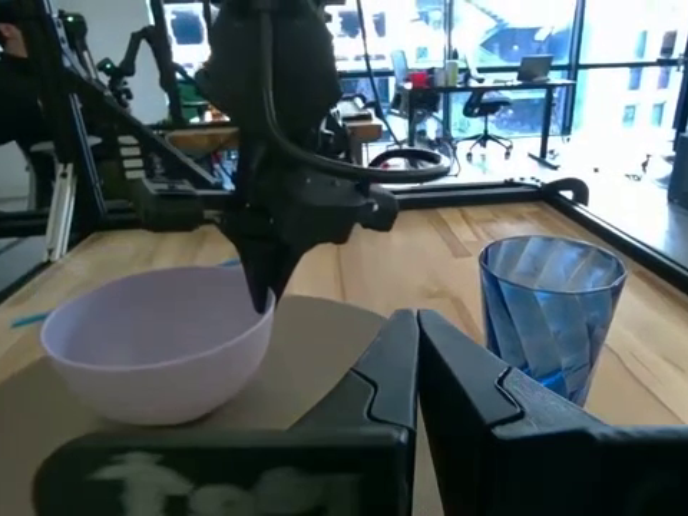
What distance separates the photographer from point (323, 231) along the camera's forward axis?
29.1 cm

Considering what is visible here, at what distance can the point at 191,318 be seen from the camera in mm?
388

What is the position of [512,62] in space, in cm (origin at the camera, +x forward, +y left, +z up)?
(399.8, -148.4, 172.7)

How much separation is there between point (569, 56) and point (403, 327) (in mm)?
4725

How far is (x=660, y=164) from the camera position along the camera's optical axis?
3707 millimetres

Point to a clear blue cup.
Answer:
[553, 307]

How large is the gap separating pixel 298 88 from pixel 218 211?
4.37 inches

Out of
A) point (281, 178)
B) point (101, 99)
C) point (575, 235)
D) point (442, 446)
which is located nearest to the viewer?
point (442, 446)

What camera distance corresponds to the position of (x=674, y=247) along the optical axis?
2433mm

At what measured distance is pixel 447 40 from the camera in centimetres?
388.4

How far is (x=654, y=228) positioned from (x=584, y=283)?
9.729 ft

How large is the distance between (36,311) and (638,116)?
4793 millimetres

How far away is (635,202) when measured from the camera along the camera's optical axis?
310.9cm

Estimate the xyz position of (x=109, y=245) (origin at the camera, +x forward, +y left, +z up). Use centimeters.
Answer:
(68.5, 33.0, 1.7)

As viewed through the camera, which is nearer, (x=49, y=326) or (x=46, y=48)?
(x=49, y=326)

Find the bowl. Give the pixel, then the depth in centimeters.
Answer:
(161, 344), 38.6 centimeters

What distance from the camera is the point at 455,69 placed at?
3.68m

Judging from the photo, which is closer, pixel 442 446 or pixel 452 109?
pixel 442 446

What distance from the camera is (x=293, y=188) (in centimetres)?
27.7
